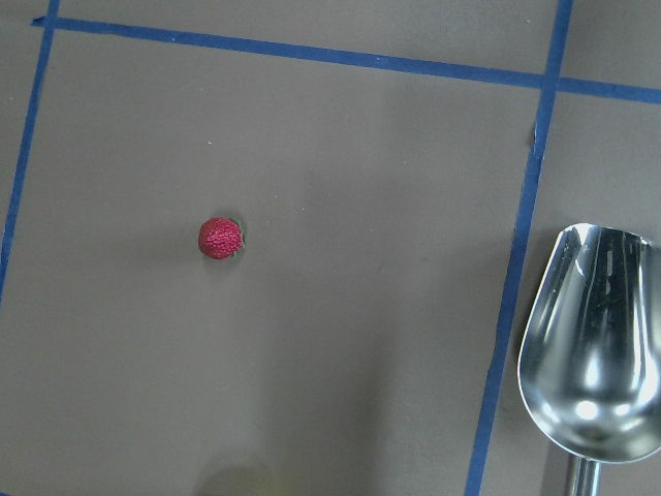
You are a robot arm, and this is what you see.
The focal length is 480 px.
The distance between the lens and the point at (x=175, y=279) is 15in.
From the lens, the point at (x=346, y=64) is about 14in away.
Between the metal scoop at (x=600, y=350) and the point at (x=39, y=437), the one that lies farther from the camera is the point at (x=39, y=437).
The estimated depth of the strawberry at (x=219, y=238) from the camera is 13in.
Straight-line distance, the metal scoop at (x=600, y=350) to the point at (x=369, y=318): 6in.
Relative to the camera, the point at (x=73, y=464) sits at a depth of 15in.
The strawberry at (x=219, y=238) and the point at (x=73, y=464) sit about 9in from each other.
